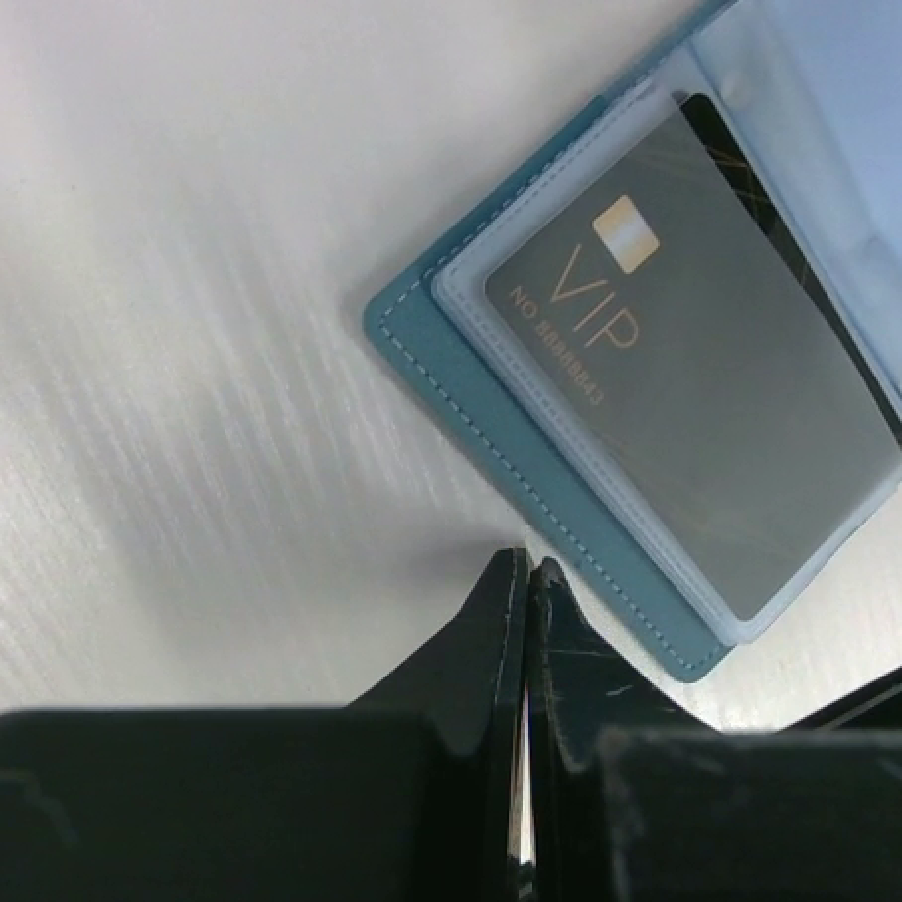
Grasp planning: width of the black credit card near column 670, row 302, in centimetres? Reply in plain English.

The span of the black credit card near column 670, row 302 from edge to edge is 5.2 centimetres.

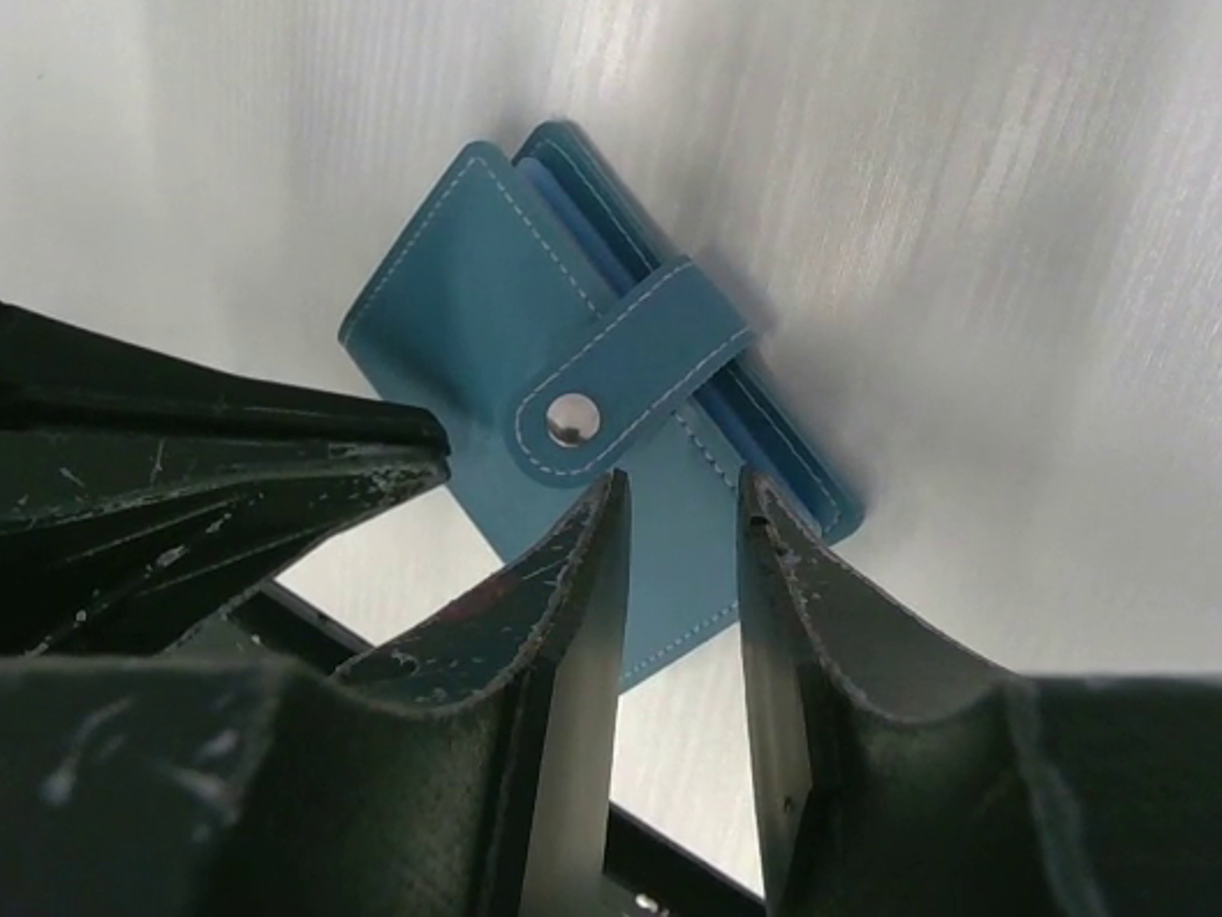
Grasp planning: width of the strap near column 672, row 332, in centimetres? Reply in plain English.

The span of the strap near column 672, row 332 from edge to edge is 2.1 centimetres.

